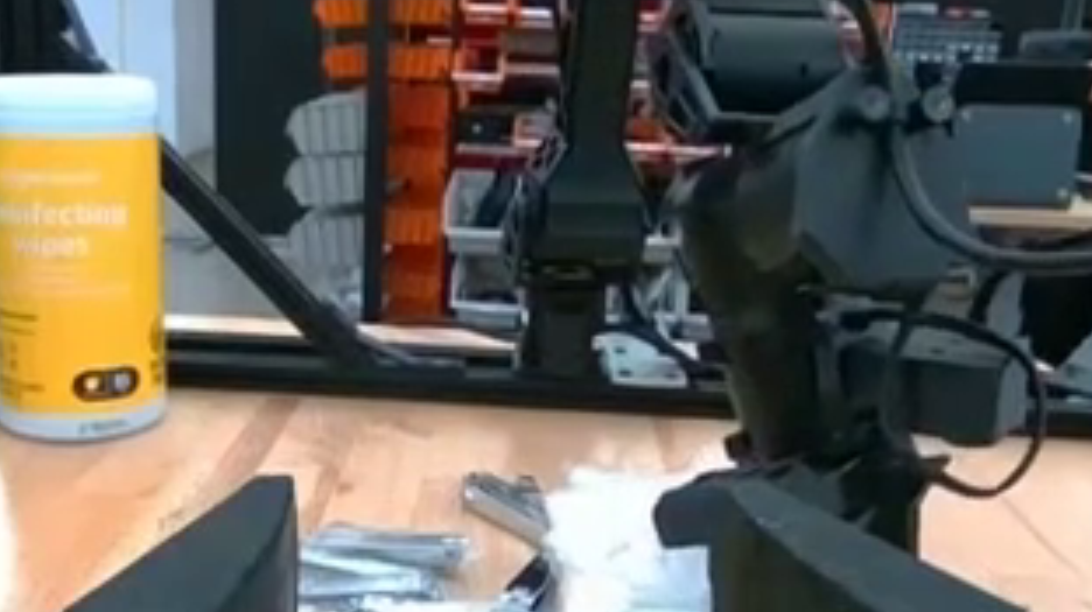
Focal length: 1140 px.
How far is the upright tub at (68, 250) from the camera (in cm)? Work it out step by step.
Actual size ≈ 21.6 cm
Edges: (67, 73), (74, 437)
Apparent size = √((74 - 67)² + (437 - 73)²) = 364 px
Distance = focal length · actual size / apparent size = 1140 · 21.6 / 364 = 67.6 cm
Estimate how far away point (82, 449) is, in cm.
68.3
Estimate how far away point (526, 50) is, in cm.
269.0
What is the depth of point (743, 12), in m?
0.47
